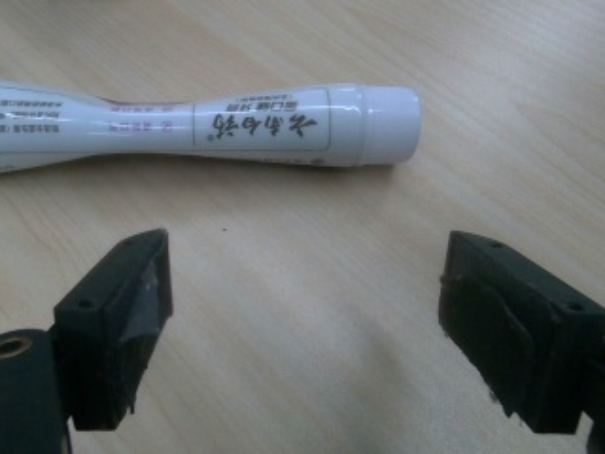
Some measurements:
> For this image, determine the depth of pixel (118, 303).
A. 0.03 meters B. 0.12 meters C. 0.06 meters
C
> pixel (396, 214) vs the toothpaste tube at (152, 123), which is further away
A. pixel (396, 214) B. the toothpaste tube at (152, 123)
A
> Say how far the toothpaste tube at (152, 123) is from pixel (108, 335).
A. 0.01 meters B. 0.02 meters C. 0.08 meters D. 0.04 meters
C
